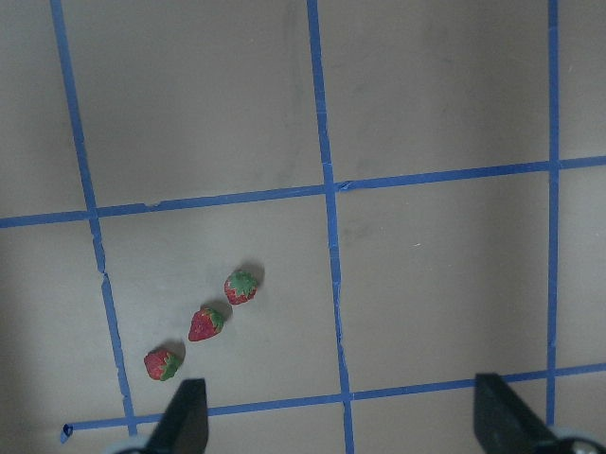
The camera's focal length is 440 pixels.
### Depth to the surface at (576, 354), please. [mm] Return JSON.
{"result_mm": 494}

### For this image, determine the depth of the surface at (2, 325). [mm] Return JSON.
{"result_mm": 463}

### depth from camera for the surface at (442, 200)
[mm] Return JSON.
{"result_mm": 460}

